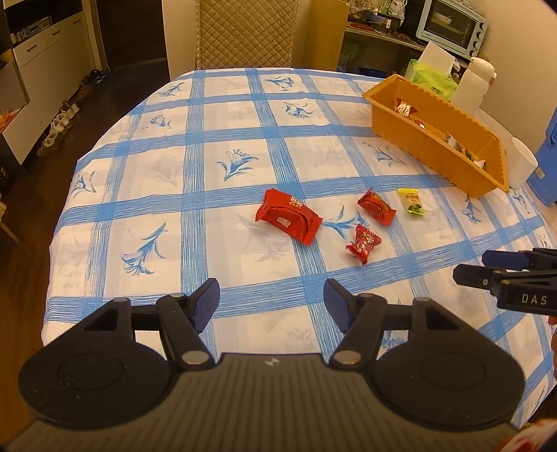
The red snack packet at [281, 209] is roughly 3.4 cm across.
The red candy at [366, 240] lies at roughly 24.9 cm from the camera.
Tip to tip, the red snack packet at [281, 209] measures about 6.2 cm.
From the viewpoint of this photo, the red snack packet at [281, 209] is 25.4 cm away.
